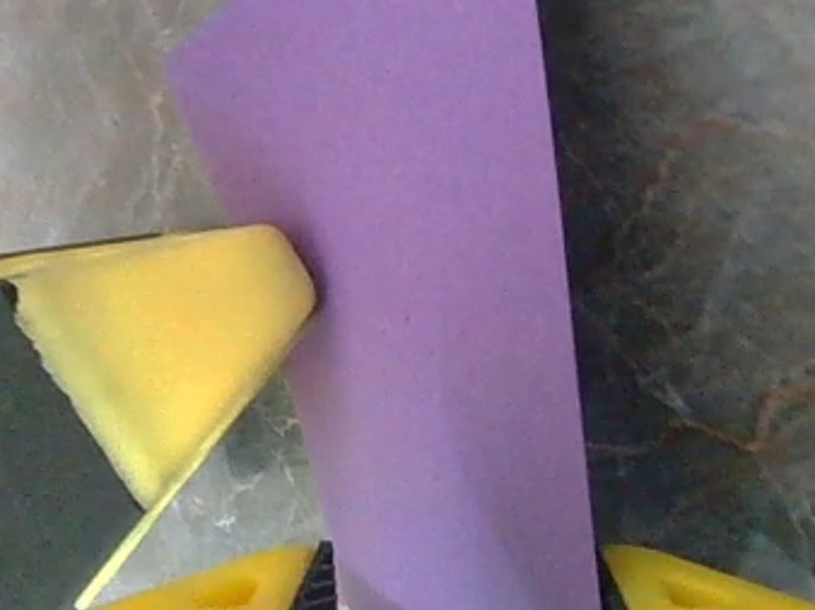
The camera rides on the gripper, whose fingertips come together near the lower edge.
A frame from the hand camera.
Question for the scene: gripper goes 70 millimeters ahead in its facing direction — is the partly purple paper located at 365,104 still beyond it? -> no
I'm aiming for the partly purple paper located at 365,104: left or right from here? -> left
